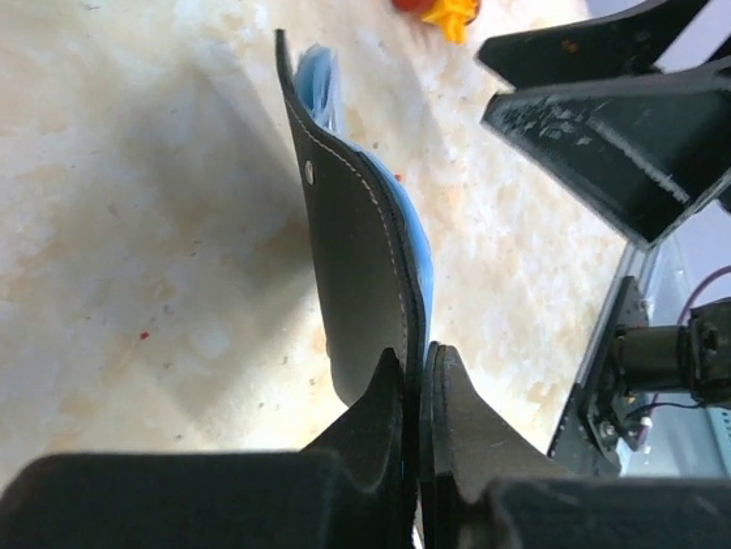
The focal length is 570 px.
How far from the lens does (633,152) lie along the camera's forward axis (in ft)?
0.648

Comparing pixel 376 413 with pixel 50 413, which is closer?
pixel 376 413

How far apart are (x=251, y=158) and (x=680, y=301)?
2.267 feet

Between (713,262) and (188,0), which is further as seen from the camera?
(713,262)

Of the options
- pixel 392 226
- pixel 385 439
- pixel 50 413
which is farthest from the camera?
pixel 50 413

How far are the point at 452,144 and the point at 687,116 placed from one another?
0.601 ft

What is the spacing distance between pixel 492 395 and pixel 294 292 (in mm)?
174

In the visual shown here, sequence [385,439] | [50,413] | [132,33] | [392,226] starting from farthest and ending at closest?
[132,33], [50,413], [392,226], [385,439]

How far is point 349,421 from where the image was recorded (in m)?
0.097

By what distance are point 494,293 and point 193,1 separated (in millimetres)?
245

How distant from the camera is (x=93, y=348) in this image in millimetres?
190

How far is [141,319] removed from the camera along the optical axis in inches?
7.96

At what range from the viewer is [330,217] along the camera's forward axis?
163mm

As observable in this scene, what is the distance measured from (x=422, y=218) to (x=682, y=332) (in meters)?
0.296

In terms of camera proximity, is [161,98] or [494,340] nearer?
[161,98]

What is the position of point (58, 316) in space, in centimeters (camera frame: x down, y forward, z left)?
(1.3, 18.3, 9.4)

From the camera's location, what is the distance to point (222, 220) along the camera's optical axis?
0.230 metres

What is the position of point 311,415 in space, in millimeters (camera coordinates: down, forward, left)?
(62, 252, 23)

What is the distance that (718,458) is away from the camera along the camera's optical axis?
0.792 m

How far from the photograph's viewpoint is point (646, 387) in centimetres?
48.7

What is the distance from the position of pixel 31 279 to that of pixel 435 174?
0.224 m

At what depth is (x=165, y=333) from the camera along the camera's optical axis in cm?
20.8

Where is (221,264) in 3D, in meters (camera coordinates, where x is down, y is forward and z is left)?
(-0.004, 0.227, 0.055)
